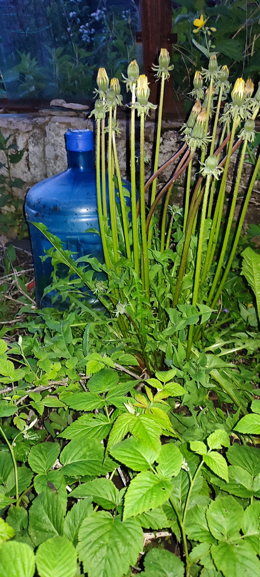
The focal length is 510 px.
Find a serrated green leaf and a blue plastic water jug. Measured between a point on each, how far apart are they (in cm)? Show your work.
Serrated green leaf: pixel (145, 493), depth: about 65.4 cm
Blue plastic water jug: pixel (66, 213), depth: about 126.7 cm
Difference across the image: about 48.8 cm
Depth difference = 126.7 - 65.4 = 61.3 cm
Straight-line distance = sqrt(difference across the image^2 + depth difference^2) = sqrt(48.8^2 + 61.3^2) = 78.4 cm
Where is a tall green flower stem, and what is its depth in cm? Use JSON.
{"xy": [134, 186], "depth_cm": 91.0}
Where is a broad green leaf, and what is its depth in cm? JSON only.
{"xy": [46, 517], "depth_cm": 71.8}
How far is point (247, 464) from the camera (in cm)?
78.8
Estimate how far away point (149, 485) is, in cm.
66.5
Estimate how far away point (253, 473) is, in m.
0.776
